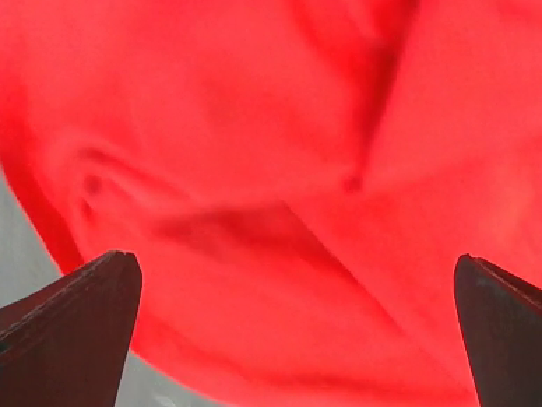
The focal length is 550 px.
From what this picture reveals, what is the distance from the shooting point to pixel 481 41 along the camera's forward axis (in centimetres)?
19.1

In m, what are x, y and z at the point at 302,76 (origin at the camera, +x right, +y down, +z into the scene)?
(0.012, -0.049, 0.209)

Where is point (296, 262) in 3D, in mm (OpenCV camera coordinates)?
(12, 27, 258)

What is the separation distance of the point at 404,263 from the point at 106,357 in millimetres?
142

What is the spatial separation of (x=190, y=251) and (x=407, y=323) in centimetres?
11.0

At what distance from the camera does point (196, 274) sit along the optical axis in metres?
0.279

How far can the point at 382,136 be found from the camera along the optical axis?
0.214 m

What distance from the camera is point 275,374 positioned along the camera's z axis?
0.290 m

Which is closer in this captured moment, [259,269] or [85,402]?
[85,402]

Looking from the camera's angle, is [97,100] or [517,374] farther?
[97,100]

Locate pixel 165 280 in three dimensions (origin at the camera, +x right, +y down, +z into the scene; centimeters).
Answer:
(-5.4, 4.0, 28.8)

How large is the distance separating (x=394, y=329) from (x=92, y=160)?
0.167m

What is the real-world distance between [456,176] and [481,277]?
0.096 meters

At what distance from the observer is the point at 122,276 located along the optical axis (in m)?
0.139

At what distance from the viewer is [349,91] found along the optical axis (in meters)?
0.206

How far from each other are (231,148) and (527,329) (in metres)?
0.163

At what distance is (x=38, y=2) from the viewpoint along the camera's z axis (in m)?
0.253

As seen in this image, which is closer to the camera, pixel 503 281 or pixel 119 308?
pixel 503 281

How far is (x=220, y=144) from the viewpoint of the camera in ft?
0.800

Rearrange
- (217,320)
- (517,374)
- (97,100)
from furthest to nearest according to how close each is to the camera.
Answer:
(217,320) > (97,100) > (517,374)

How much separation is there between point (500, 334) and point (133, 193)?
20.2 centimetres

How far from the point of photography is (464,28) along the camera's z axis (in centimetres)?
19.1

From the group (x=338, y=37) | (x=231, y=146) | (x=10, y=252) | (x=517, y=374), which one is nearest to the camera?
(x=517, y=374)
